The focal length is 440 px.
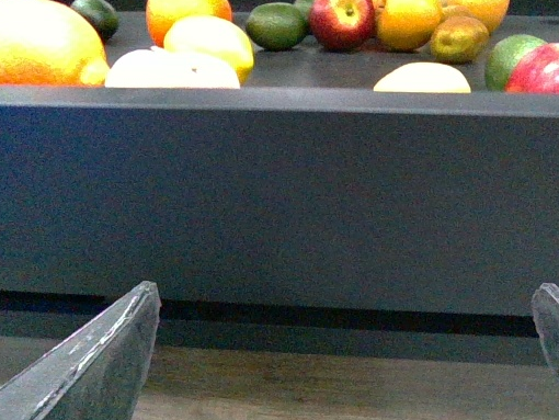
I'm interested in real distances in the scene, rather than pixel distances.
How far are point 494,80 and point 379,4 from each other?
0.22 m

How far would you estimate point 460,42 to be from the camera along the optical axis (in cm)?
46.1

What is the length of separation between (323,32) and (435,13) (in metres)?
0.13

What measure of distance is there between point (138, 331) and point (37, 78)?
251mm

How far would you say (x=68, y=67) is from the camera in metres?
0.29

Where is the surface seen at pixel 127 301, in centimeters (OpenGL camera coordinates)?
(-3.0, -1.8, -9.0)

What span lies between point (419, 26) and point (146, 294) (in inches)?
19.48

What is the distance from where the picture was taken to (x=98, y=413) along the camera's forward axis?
79 millimetres

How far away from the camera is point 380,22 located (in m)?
0.51

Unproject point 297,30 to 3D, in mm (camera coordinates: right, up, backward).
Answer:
(22, 221, -531)

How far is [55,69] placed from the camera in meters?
0.28

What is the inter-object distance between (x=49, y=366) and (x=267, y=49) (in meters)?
0.52

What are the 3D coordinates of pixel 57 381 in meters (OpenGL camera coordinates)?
(-0.034, -0.026, -0.070)

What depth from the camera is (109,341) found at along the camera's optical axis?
0.08 m

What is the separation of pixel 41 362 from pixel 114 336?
0.01 m

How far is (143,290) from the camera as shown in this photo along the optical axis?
95 mm

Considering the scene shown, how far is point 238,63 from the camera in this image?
379mm

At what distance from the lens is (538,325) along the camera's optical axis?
9.7 cm
